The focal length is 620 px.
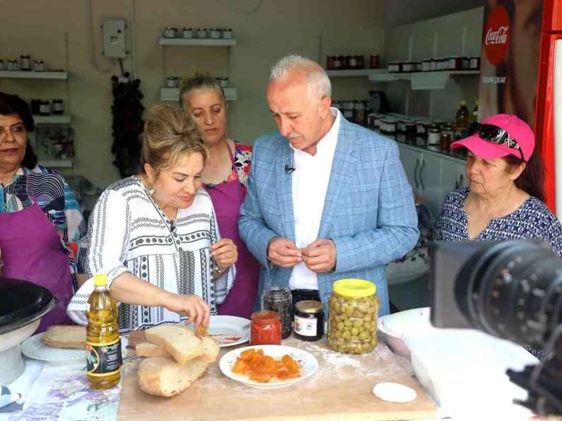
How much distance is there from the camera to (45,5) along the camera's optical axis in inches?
238

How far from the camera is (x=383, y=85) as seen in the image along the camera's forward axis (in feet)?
23.0

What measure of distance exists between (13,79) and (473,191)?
16.4 ft

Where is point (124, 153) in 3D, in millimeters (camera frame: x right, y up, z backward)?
(-1560, 572, -6184)

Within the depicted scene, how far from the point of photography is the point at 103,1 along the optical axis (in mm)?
6131

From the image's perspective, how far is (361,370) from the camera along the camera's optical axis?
179cm

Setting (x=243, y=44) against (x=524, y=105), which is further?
(x=243, y=44)

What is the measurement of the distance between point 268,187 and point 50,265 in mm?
1139

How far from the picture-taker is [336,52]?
668 cm

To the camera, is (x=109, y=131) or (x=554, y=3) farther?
(x=109, y=131)

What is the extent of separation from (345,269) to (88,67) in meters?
4.80

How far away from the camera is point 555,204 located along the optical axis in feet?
10.1

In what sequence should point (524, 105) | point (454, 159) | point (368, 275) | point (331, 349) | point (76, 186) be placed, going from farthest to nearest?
point (76, 186) > point (454, 159) > point (524, 105) > point (368, 275) > point (331, 349)

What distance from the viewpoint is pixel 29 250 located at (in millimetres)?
2810

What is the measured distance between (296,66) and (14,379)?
1.39 m

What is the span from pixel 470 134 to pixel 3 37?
5.03 m

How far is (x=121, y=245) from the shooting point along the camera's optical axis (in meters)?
2.10

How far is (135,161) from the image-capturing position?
6154 millimetres

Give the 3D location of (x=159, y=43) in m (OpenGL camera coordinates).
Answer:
(-1.16, 1.61, -5.94)

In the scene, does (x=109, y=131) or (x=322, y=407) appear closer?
(x=322, y=407)

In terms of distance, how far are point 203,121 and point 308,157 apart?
618 mm

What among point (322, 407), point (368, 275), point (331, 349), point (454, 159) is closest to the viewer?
point (322, 407)

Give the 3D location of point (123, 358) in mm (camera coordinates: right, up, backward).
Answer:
(-474, -444, -1861)
